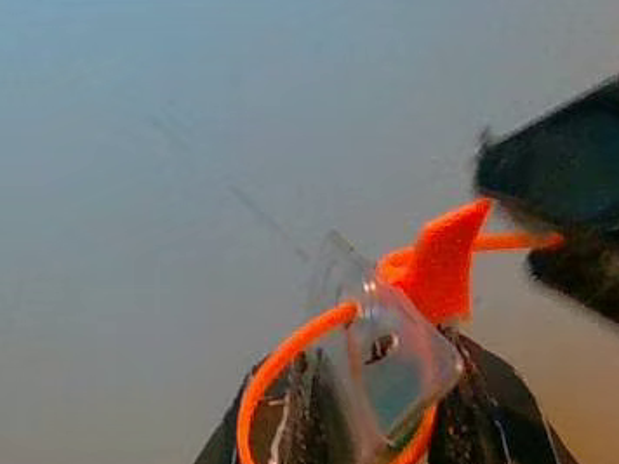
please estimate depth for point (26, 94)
183 millimetres
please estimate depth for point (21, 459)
211 millimetres
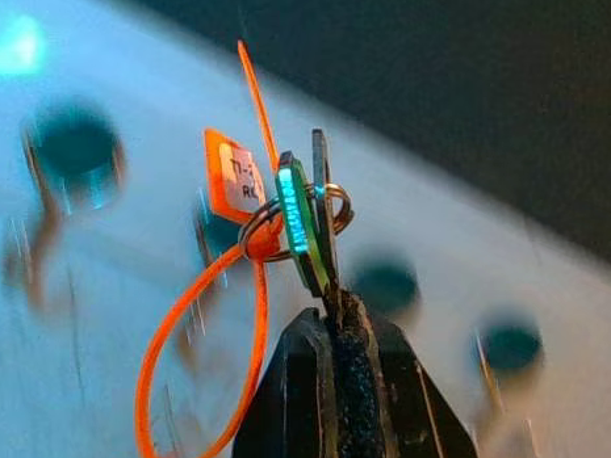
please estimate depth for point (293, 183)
102 millimetres
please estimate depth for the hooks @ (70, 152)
149 millimetres
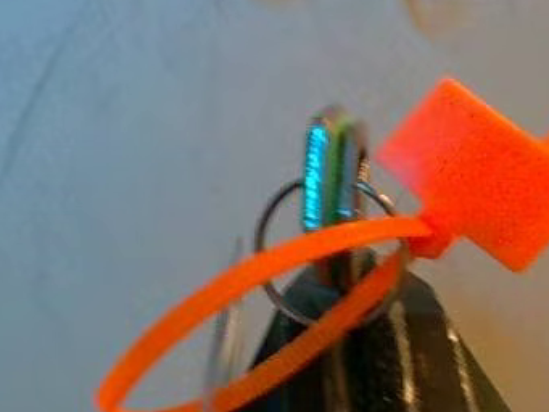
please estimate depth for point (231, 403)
76 millimetres
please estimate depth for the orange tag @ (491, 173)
84 millimetres
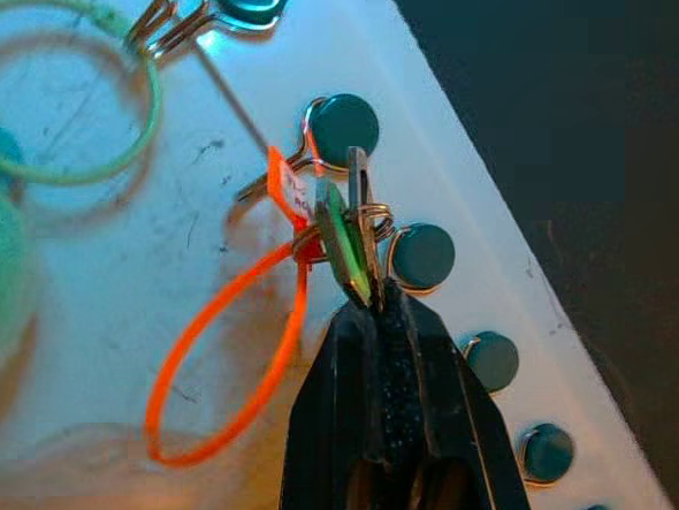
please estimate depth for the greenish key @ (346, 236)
95 millimetres
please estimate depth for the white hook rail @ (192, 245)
134 millimetres
